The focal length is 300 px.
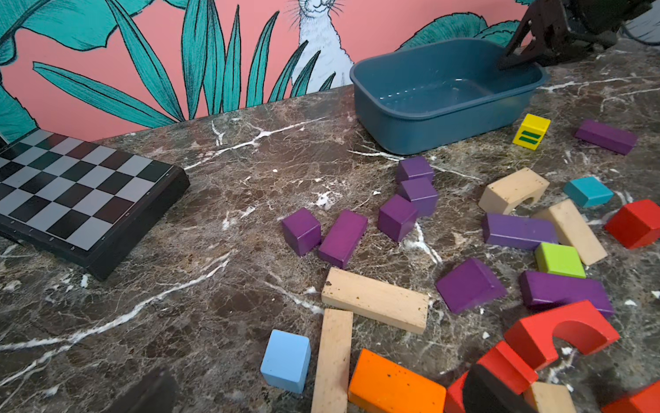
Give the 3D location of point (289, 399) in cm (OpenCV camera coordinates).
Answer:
(-3.1, 13.5, 21.8)

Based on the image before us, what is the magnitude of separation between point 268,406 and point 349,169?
0.26m

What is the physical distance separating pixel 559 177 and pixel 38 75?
710mm

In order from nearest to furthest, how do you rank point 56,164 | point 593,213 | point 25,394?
point 25,394
point 593,213
point 56,164

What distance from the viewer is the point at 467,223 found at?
1.070 ft

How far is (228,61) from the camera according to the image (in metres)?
0.49

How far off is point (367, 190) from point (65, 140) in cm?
42.4

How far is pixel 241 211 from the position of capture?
0.35 meters

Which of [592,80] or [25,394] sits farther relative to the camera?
[592,80]

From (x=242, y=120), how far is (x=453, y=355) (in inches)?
16.28

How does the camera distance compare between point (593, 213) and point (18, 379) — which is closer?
point (18, 379)

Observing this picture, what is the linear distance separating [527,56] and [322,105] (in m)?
0.29

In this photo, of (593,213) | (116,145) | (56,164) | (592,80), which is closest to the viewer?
(593,213)

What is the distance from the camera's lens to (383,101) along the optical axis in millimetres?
488

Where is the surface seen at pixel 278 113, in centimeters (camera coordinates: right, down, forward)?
(-8.6, -14.3, 48.5)

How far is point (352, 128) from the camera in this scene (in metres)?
0.45

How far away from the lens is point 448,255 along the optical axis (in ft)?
0.99

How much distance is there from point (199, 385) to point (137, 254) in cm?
15.7

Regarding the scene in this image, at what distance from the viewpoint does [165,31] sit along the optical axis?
43.2 centimetres

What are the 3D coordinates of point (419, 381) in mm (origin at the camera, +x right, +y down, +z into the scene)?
(59, 110, 199)

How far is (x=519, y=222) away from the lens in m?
0.30

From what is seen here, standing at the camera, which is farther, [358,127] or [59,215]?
[358,127]

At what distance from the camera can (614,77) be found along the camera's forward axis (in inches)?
20.67
